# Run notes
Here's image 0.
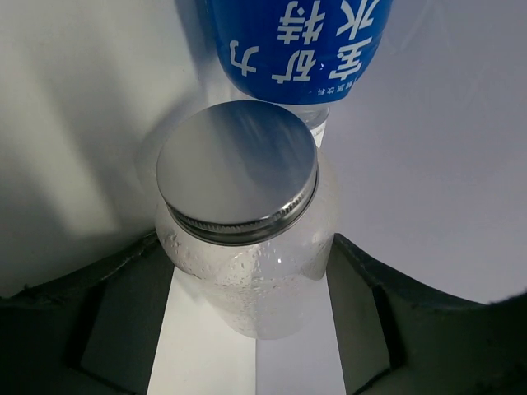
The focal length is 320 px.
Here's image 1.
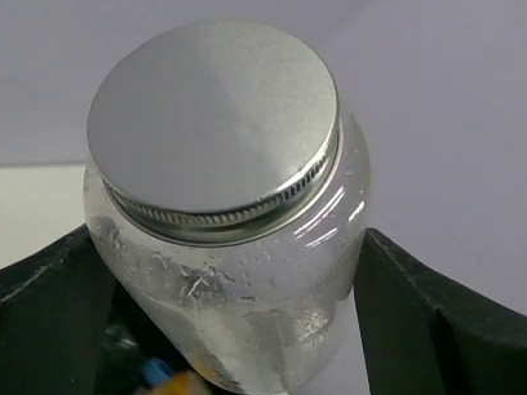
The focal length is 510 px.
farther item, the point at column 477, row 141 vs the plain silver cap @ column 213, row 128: the point at column 477, row 141
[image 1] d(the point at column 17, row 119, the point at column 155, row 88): 0.53 metres
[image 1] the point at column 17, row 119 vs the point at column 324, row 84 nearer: the point at column 324, row 84
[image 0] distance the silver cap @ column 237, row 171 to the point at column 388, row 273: 0.05 metres
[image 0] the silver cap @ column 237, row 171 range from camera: 0.10 metres
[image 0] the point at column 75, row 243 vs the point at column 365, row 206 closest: the point at column 75, row 243
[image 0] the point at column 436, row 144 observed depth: 0.16 metres
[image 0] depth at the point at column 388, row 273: 0.09 metres
